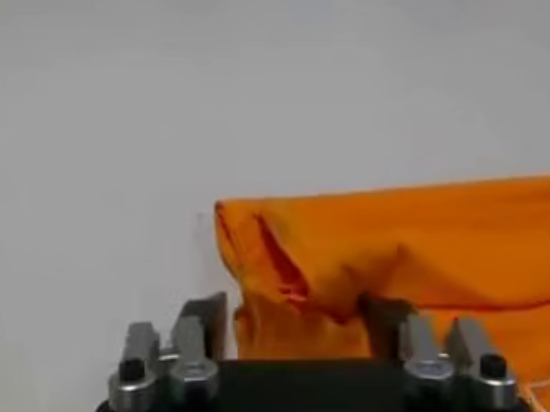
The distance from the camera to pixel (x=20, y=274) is 238 mm.
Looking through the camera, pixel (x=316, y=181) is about 313 mm away.
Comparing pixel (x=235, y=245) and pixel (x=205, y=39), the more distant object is pixel (x=205, y=39).
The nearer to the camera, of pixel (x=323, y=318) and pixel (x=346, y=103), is pixel (x=323, y=318).
